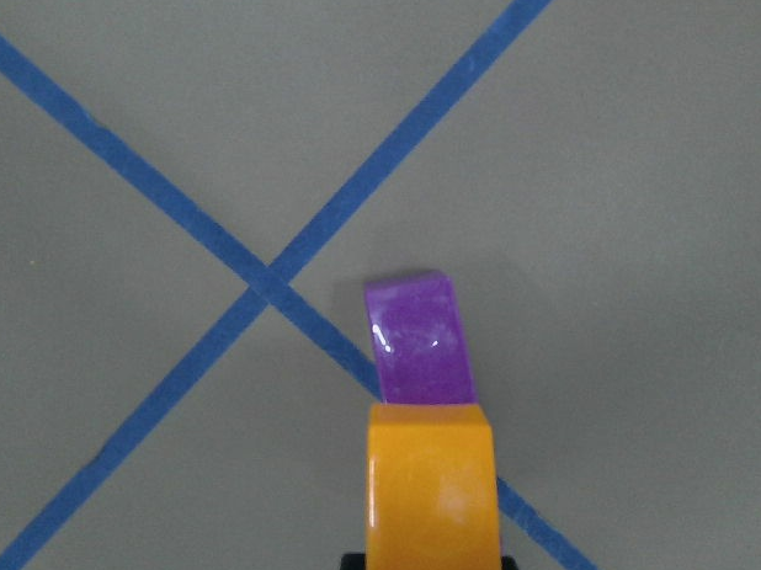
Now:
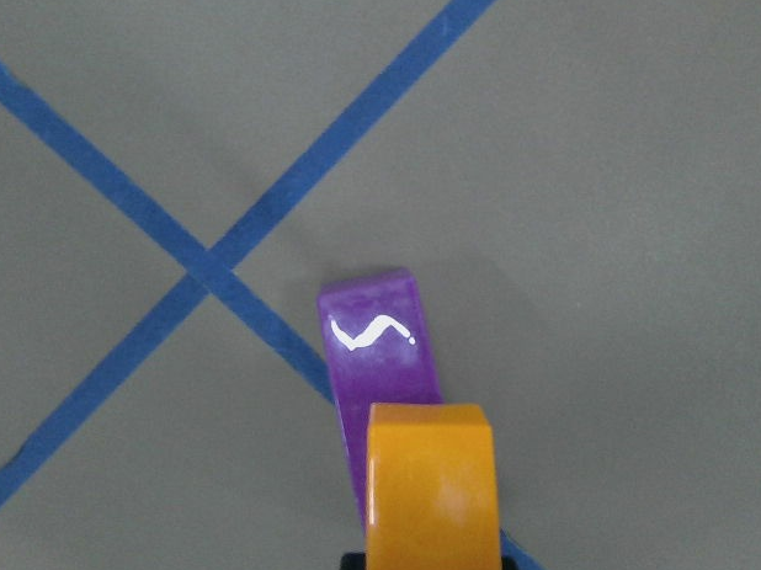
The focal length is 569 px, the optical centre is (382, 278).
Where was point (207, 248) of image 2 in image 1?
[266, 264]
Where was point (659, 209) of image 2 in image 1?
[664, 217]
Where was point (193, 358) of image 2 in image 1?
[256, 363]
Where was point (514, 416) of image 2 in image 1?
[541, 406]
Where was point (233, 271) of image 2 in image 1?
[289, 284]
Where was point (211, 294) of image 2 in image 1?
[270, 305]
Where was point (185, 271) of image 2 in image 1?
[247, 285]
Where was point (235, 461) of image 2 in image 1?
[294, 453]
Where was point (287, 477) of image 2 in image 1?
[340, 466]
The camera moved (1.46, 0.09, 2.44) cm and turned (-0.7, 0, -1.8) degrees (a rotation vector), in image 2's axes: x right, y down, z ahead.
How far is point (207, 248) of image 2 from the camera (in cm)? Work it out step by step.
Same point in image 1: (266, 264)
Lens distortion: small
Without the rotation = (266, 264) rotated by (0.7, 0, 1.8) degrees = (267, 253)
Parallax in x = 267 - 207 = 60 px
Pixels from centre = 267 - 382 = -115 px
Depth = (focal length * move right - pixels from centre * move ahead) / parallax = (569 * 1.46 - (-115) * 2.44) / 60 = (830.74 - (-280.6)) / 60 = 1111.34 / 60 = 18.5 cm
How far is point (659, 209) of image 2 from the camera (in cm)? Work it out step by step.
Same point in image 1: (664, 217)
Lens distortion: small
Without the rotation = (664, 217) rotated by (0.7, 0, 1.8) degrees = (666, 219)
Parallax in y = 219 - 209 = 10 px
Pixels from centre = 219 - 278 = -59 px
Depth = (focal length * move down - pixels from centre * move ahead) / parallax = (569 * 0.09 - (-59) * 2.44) / 10 = (51.21 - (-143.96)) / 10 = 195.17 / 10 = 19.5 cm
